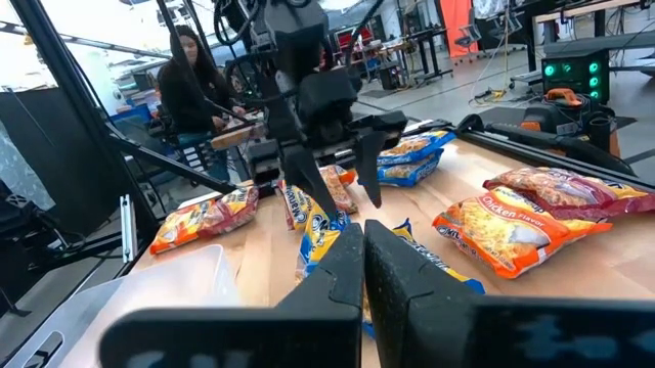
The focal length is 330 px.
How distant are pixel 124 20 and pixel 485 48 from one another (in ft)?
15.886

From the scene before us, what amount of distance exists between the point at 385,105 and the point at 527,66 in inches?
73.82

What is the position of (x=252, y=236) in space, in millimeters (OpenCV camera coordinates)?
(-132, 90, 587)

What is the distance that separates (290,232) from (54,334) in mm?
350

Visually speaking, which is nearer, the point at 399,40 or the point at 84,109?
the point at 84,109

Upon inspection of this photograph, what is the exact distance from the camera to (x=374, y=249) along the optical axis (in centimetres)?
8.5

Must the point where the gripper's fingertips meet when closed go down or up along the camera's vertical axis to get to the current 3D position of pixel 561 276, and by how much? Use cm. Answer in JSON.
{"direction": "down", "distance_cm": 6.4}

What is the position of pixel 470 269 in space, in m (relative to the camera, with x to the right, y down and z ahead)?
(0.148, 0.087, 0.347)

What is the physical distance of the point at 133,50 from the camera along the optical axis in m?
4.030

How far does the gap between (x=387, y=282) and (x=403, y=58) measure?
18.332ft

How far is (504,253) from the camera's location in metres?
0.308

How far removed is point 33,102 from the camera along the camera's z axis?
11.764 ft

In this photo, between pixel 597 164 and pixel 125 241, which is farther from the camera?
pixel 125 241

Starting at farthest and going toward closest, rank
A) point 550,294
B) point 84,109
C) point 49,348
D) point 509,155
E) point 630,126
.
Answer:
point 630,126, point 84,109, point 509,155, point 49,348, point 550,294

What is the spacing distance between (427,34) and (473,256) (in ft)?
17.665

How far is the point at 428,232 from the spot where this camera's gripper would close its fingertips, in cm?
34.8

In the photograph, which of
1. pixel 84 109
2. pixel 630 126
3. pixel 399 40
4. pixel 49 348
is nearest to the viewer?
pixel 49 348

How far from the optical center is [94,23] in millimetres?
3871

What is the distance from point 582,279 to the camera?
29.1cm

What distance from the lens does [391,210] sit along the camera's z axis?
0.520 m

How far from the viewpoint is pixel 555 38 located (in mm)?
3255

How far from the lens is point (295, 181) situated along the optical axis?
1.191 ft

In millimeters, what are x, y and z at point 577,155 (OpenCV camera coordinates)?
(364, -43, 482)

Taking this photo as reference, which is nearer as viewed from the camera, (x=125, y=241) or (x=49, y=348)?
(x=49, y=348)

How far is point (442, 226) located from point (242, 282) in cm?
27.6

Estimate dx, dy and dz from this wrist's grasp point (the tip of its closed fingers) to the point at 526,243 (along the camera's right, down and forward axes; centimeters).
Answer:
(17.3, 3.5, 19.8)

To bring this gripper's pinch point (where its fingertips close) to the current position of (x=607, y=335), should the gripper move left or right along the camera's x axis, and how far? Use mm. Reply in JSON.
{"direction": "right", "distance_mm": 20}
